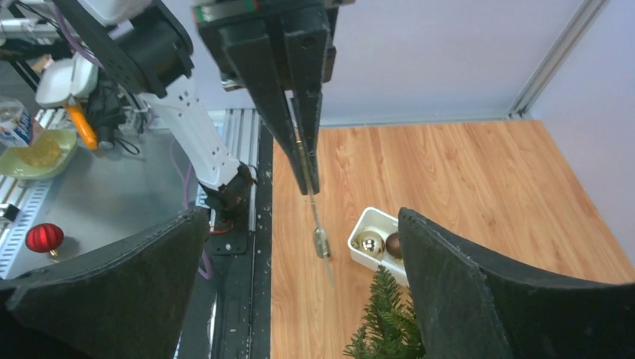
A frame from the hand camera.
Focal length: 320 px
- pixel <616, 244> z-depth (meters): 0.647
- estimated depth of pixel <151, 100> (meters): 0.410
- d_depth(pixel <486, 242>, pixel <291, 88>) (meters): 0.468
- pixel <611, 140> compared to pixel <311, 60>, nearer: pixel <311, 60>
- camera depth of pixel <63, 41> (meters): 1.073
